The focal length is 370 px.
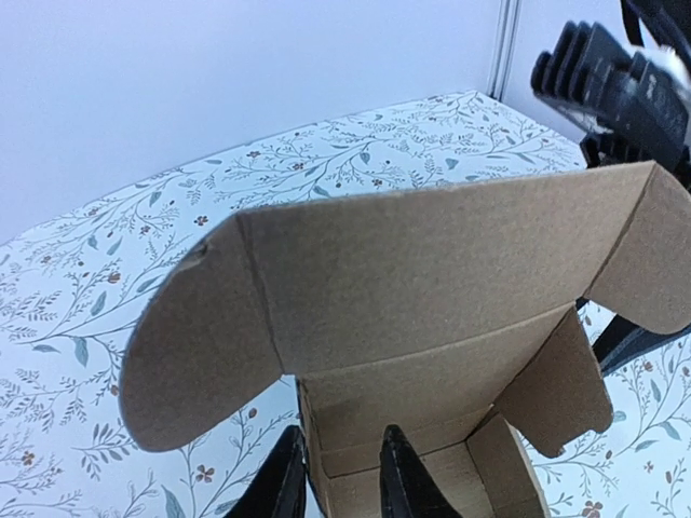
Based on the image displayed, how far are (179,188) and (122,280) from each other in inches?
6.13

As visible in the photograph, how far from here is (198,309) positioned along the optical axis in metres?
0.061

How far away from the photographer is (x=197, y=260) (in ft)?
0.185

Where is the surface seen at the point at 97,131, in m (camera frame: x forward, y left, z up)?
(0.383, 0.314, 0.156)

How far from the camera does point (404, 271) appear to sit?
2.77 inches

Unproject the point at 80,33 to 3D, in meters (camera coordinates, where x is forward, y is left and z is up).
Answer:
(0.298, 0.303, 0.254)

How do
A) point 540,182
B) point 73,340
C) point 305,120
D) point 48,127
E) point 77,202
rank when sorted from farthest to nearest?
point 305,120
point 77,202
point 48,127
point 73,340
point 540,182

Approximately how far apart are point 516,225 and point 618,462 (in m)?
0.278

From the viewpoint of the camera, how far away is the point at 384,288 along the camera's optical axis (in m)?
0.073

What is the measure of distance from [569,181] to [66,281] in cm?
44.2

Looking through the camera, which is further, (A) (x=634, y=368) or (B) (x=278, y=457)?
(A) (x=634, y=368)

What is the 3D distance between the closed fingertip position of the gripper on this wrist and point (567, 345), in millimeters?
91

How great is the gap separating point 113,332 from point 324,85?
0.446 metres

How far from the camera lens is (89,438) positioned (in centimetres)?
21.6

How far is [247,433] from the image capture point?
233 mm

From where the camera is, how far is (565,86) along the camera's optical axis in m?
0.077

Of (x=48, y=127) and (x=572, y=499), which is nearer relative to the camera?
(x=572, y=499)

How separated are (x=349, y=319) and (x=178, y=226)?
0.364m

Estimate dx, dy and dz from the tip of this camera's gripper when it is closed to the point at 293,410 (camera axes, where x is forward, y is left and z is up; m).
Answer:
(0.155, 0.036, -0.061)

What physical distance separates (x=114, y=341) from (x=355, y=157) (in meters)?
0.366

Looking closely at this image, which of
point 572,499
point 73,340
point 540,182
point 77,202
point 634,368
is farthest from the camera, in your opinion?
point 77,202

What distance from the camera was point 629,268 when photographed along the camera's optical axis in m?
0.087

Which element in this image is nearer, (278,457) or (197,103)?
(278,457)

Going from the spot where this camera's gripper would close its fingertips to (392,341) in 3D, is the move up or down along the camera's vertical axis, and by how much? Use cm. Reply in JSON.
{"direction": "up", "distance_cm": 3.1}

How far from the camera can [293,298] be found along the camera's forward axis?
2.73 inches

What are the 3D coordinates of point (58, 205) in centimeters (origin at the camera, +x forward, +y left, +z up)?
(40.2, 39.2, 6.6)

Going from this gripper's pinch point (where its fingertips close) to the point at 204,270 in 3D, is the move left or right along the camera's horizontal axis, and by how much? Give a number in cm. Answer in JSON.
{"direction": "left", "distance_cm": 2.3}
